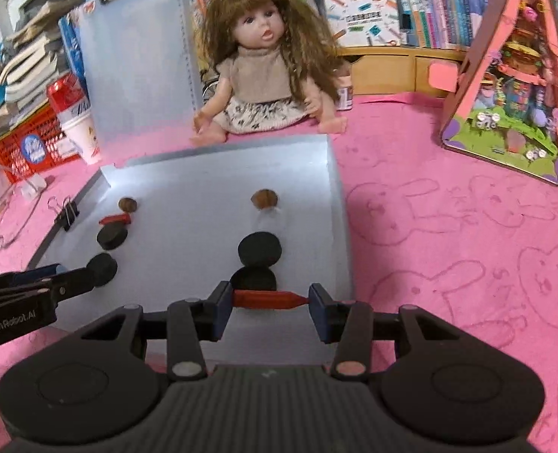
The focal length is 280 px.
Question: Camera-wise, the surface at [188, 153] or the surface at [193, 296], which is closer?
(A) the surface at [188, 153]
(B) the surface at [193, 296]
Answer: B

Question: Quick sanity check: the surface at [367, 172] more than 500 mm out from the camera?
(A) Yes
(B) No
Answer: B

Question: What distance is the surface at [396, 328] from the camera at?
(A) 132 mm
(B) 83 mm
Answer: B

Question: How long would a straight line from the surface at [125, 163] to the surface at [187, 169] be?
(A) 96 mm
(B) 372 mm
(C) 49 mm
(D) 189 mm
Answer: A

